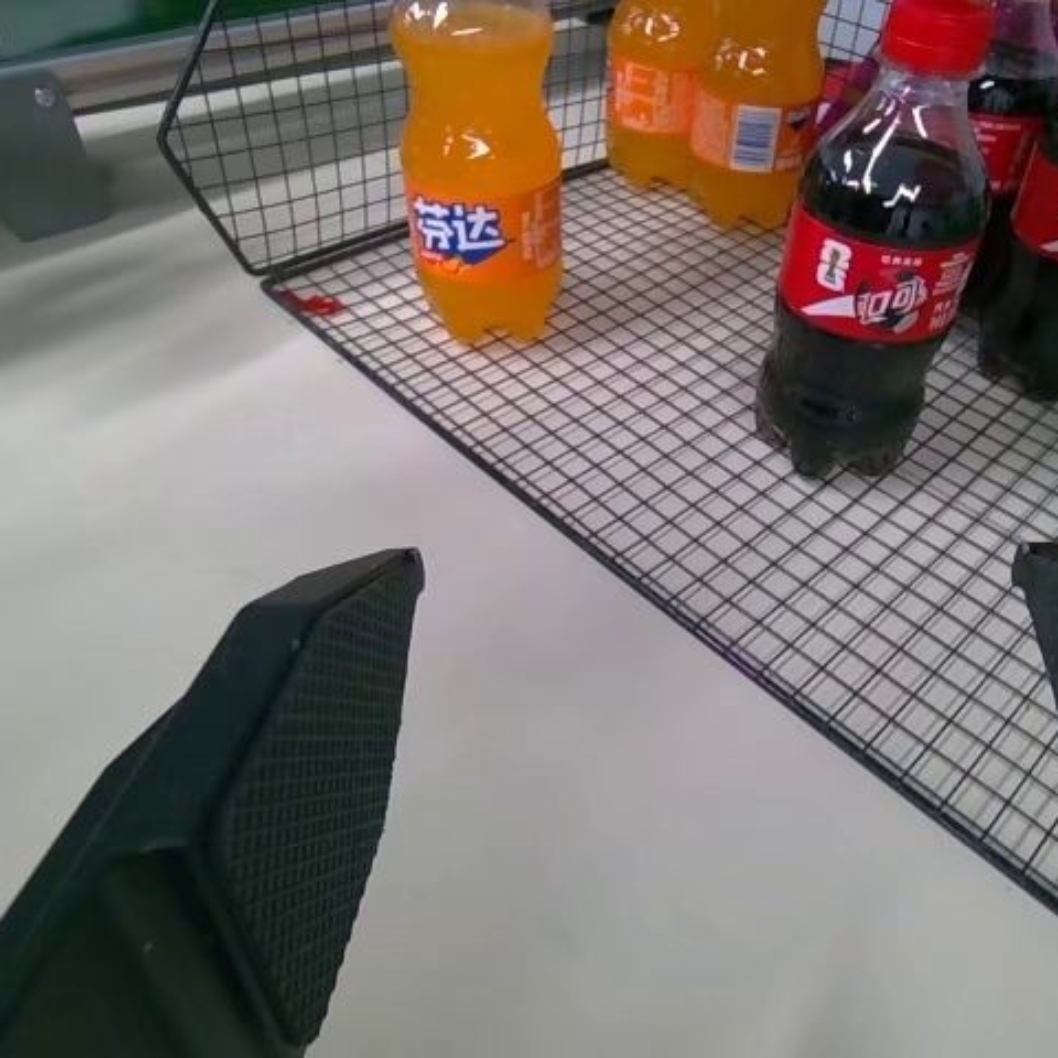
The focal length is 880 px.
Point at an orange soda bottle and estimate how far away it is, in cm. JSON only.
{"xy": [761, 82], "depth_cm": 41.6}
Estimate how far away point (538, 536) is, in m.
0.302
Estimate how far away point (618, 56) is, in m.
0.454
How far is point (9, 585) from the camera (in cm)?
26.5
